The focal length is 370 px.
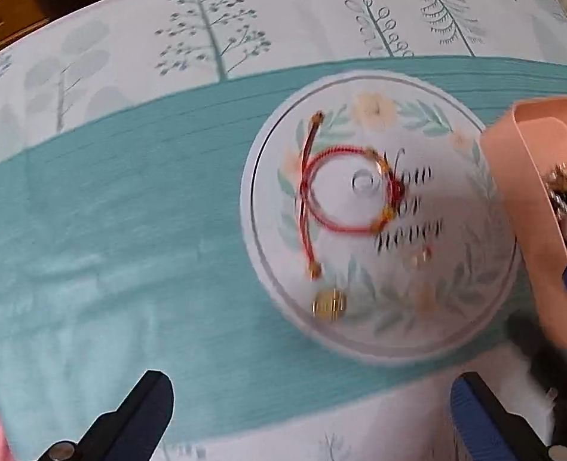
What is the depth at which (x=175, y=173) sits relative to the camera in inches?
9.05

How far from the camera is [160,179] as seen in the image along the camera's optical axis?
8.99 inches

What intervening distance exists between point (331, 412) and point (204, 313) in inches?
3.96

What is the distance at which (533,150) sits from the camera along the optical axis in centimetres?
24.8

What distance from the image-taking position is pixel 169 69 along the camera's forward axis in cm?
24.4

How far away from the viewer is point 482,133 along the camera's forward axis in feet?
0.795

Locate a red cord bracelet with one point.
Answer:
[345, 194]

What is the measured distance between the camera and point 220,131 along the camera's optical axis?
236 mm

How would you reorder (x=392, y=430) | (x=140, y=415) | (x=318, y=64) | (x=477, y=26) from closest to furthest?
(x=140, y=415) < (x=392, y=430) < (x=318, y=64) < (x=477, y=26)

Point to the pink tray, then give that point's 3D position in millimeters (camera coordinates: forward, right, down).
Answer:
[536,133], at (251, 210, -90)

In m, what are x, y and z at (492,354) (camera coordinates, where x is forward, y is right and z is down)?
(0.217, 0.146, 0.084)

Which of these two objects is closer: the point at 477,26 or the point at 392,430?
the point at 392,430

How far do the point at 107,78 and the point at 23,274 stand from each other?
0.155 meters

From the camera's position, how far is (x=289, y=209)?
22.9 cm

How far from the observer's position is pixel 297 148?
23.7cm

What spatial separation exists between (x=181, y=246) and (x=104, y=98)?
131mm

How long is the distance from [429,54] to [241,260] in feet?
0.722

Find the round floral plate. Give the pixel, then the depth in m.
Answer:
(451, 324), 0.220 m

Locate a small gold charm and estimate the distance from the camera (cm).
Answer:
[330, 304], 21.8 cm

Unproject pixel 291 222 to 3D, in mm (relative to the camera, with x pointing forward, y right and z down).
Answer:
(227, 5, -5)

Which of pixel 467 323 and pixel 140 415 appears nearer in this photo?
pixel 140 415
